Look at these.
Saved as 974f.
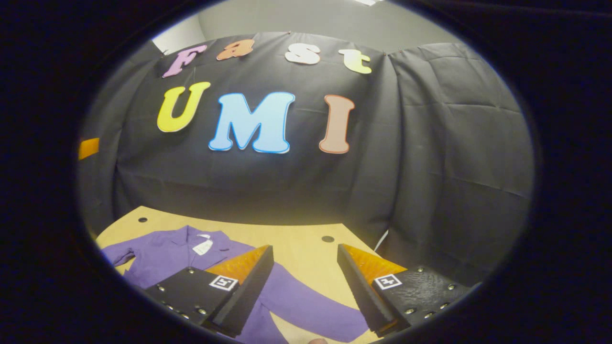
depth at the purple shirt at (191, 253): 31.5 centimetres
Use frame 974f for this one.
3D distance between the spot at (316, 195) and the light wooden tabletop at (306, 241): 24.1 centimetres
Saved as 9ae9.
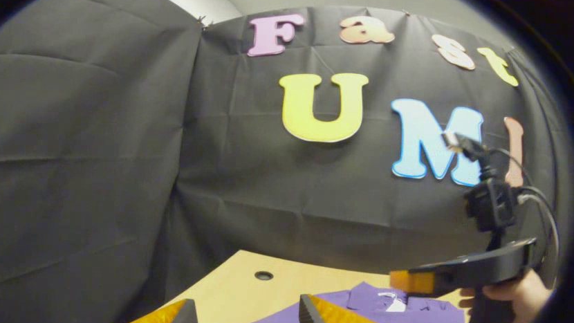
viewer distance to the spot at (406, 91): 69.6 centimetres
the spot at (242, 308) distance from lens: 39.0 centimetres
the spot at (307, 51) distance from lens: 88.7 centimetres
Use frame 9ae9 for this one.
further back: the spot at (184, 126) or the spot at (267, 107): the spot at (184, 126)
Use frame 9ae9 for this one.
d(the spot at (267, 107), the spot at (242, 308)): 82.0 centimetres
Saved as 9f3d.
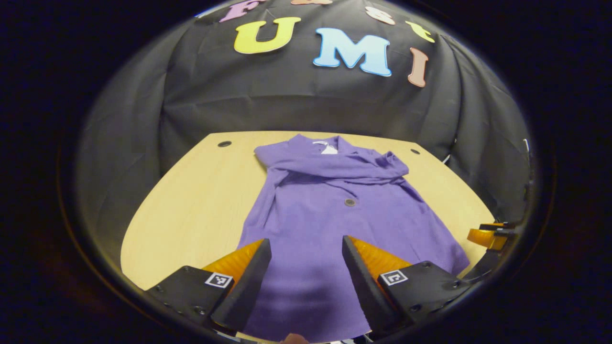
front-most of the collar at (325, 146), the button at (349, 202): the button
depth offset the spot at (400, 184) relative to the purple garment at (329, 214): 8.3 centimetres
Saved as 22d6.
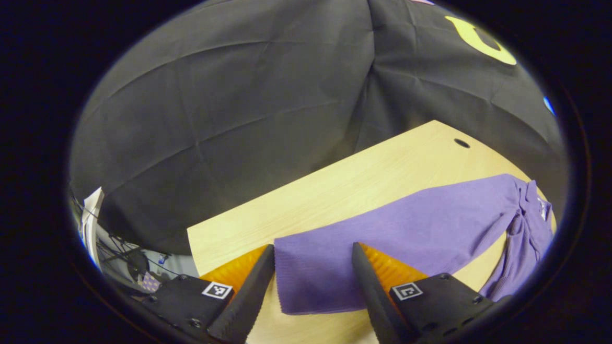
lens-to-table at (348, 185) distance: 22.2 centimetres
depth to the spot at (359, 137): 94.9 centimetres
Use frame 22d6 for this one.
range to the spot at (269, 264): 11.6 centimetres
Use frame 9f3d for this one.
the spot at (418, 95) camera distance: 56.6 centimetres
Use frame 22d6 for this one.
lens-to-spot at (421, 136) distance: 35.2 centimetres
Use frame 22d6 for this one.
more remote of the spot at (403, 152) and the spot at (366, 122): the spot at (366, 122)
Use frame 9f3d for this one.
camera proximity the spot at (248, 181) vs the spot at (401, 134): the spot at (248, 181)
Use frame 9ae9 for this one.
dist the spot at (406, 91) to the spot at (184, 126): 103.6 centimetres
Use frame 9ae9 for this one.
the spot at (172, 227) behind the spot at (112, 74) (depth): 34.1 centimetres
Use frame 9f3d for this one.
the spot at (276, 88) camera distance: 58.0 centimetres
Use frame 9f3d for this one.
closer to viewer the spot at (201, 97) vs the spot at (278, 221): the spot at (278, 221)
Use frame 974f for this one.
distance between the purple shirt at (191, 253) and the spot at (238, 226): 26.3 centimetres
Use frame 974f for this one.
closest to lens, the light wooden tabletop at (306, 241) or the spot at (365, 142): the light wooden tabletop at (306, 241)
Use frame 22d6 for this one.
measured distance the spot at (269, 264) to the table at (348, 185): 15.3 centimetres
